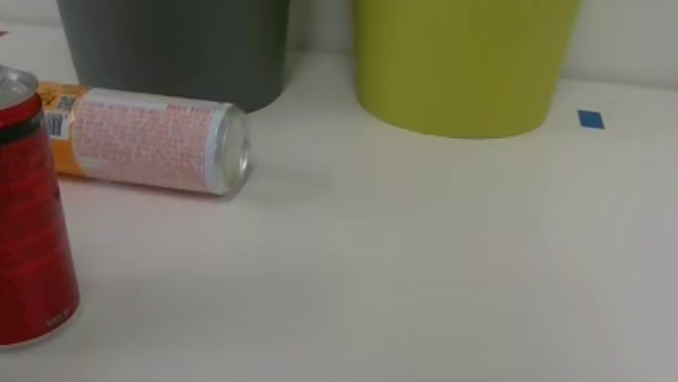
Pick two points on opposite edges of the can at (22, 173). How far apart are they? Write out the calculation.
Physical span ≈ 10.8 cm
Endpoints: (22, 72), (22, 342)
Apparent span = 342 - 72 = 270 px
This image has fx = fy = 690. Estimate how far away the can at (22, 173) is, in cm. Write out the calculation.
Depth = focal length × physical span / apparent span = 690 × 10.8 / 270 = 27.6 cm
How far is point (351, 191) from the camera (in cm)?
42.4
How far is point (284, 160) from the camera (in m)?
0.456
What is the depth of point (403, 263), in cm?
36.1
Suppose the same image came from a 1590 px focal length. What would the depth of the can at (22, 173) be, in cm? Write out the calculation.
Depth = focal length × physical span / apparent span = 1590 × 10.8 / 270 = 63.6 cm
